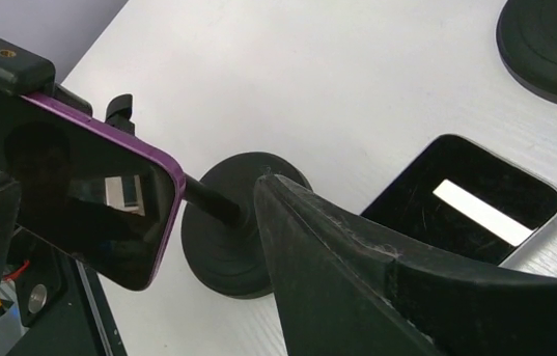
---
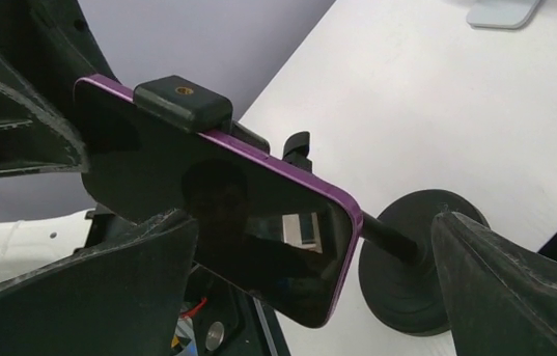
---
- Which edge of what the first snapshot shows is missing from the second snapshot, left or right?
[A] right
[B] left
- [A]
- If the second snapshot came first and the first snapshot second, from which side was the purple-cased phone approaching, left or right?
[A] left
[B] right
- [B]
